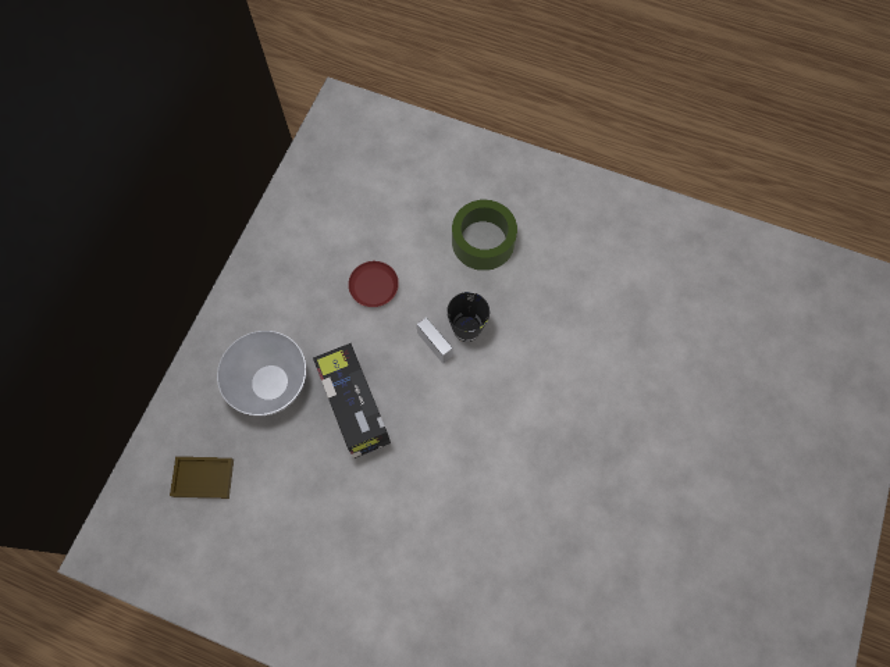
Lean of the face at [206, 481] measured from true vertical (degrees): 90 degrees
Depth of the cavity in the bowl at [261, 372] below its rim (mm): 55 millimetres
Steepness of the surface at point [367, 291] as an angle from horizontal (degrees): 0 degrees
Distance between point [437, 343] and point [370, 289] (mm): 157 millimetres
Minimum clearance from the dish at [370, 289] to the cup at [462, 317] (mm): 102 millimetres
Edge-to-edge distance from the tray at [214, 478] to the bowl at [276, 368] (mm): 71 millimetres
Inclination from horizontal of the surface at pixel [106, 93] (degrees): 90 degrees
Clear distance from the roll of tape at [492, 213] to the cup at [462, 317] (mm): 76 millimetres
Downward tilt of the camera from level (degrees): 70 degrees
